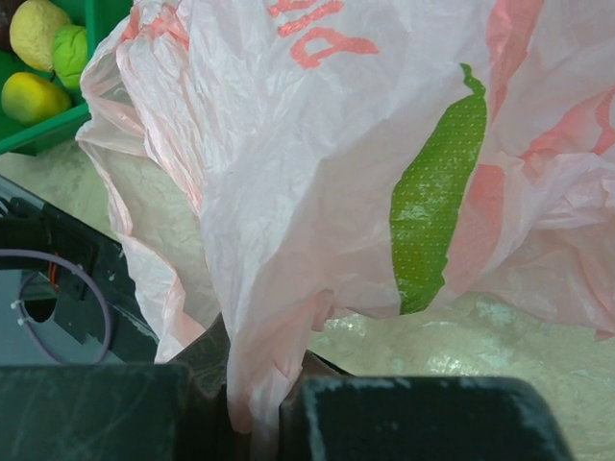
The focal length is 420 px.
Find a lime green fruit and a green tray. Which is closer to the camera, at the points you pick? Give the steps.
Lime green fruit: pixel (69, 45), depth ≈ 42.2 cm
Green tray: pixel (16, 136), depth ≈ 47.2 cm
Depths: 42.2 < 47.2
Closer to the camera: lime green fruit
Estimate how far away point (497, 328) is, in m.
0.26
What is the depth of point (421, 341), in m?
0.28
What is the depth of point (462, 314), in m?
0.27
